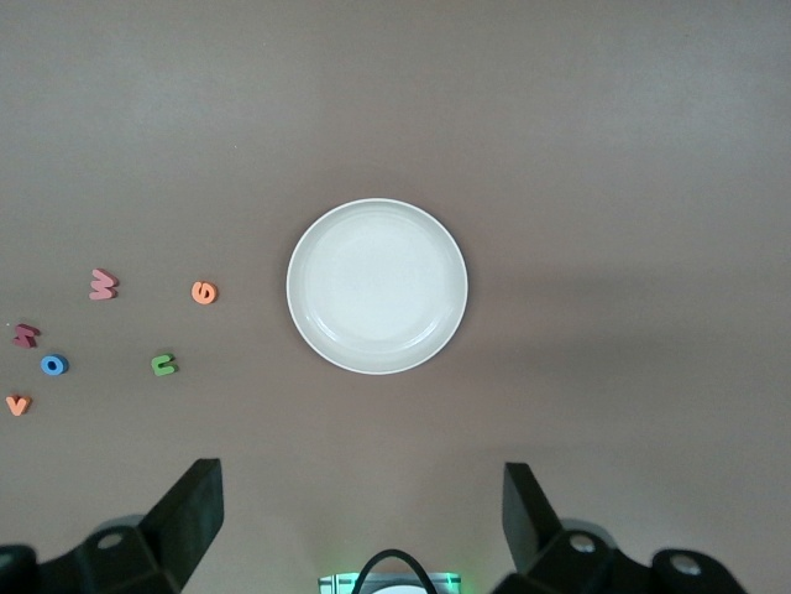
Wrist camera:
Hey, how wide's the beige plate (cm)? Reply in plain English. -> In reality, the beige plate is 19.9 centimetres wide.
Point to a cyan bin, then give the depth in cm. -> I can't see the cyan bin here.
